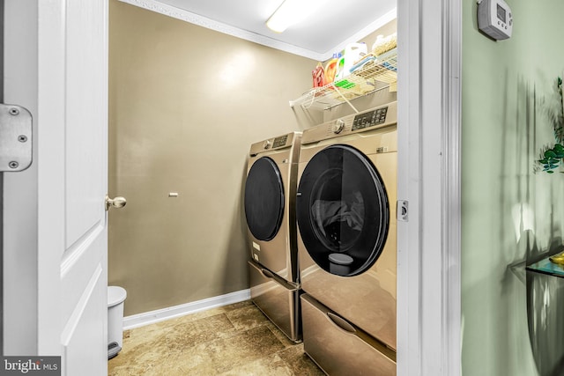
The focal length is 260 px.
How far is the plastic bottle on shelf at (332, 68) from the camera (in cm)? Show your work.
Endpoints: (334, 54), (328, 84)
Real size ≈ 27.1 cm
Size in the image = sqrt((334 - 328)^2 + (84 - 54)^2) = 31 px
Depth = focal length * real size / size in the image = 260 * 27.1 / 31 = 227.3 cm
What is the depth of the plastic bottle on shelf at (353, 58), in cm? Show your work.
Endpoints: (366, 44), (337, 77)
Real size ≈ 34.5 cm
Size in the image = sqrt((366 - 337)^2 + (77 - 44)^2) = 44 px
Depth = focal length * real size / size in the image = 260 * 34.5 / 44 = 203.9 cm
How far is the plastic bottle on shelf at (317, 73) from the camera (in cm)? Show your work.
Endpoints: (318, 63), (318, 87)
Real size ≈ 22.4 cm
Size in the image = 87 - 63 = 24 px
Depth = focal length * real size / size in the image = 260 * 22.4 / 24 = 242.7 cm
